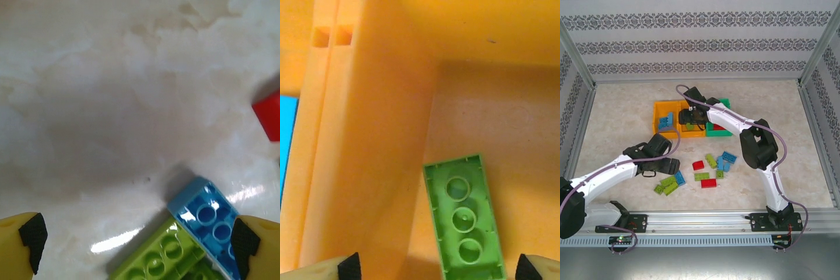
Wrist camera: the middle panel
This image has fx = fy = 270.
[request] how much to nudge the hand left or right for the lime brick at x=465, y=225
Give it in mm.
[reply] Right by 15 mm
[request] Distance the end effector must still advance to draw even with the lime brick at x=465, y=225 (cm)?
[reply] 4.2 cm
